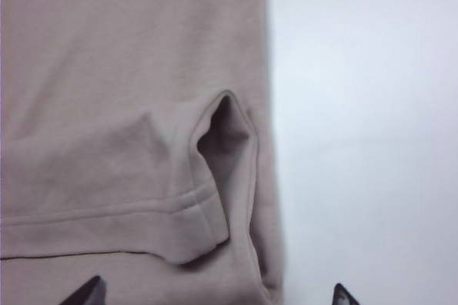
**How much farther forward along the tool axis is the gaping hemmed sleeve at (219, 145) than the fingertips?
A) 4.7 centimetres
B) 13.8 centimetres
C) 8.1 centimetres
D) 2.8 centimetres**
C)

